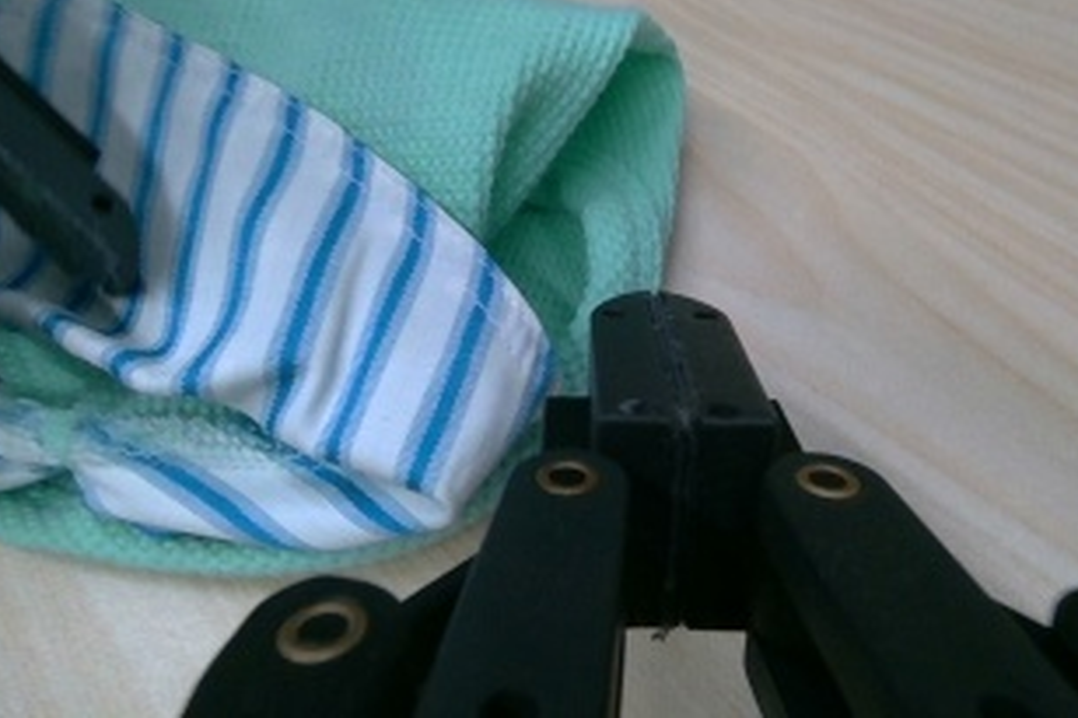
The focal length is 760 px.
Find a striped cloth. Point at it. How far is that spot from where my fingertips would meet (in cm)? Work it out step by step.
Where the fingertips would meet: at (636, 341), depth: about 11.2 cm
Striped cloth: at (327, 348), depth: about 11.7 cm
Ahead = object depth - fingertip depth = 11.7 - 11.2 = 0.5 cm
Right of the fingertips: about -4.7 cm
Down from the fingertips: about 0.1 cm
Total distance = sqrt(ahead^2 + right^2 + down^2) = sqrt(0.5^2 + (-4.7)^2 + 0.1^2) = 4.7 cm
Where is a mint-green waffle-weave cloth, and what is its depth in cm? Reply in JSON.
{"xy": [509, 92], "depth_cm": 12.7}
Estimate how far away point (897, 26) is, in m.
0.18
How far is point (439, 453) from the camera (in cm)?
11.0
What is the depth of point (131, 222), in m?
0.12
